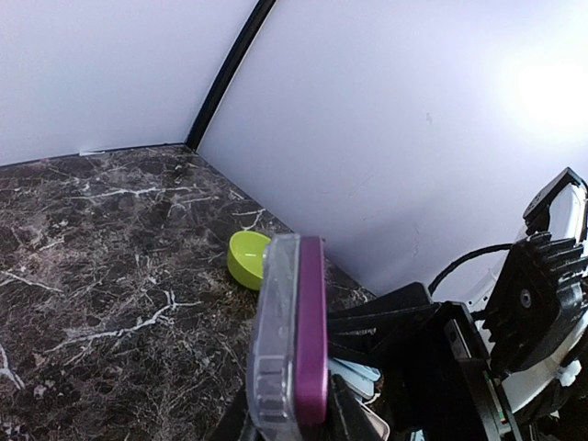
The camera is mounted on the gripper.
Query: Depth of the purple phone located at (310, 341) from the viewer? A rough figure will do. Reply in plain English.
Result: The camera is separated from the purple phone located at (310, 341) by 3 inches.
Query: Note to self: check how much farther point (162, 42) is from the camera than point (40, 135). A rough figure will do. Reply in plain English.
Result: Depth-wise, point (162, 42) exceeds point (40, 135) by 4 inches.
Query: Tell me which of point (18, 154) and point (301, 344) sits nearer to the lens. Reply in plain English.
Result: Between point (18, 154) and point (301, 344), the one closer to the camera is point (301, 344).
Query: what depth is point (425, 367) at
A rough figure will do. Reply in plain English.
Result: The distance from the camera to point (425, 367) is 6 inches.
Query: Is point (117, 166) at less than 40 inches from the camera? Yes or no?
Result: Yes
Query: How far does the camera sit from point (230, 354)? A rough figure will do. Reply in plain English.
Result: Seen from the camera, point (230, 354) lies at a depth of 15 inches.
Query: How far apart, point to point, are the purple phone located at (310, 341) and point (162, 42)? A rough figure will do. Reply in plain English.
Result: The Euclidean distance from the purple phone located at (310, 341) to point (162, 42) measures 27 inches.
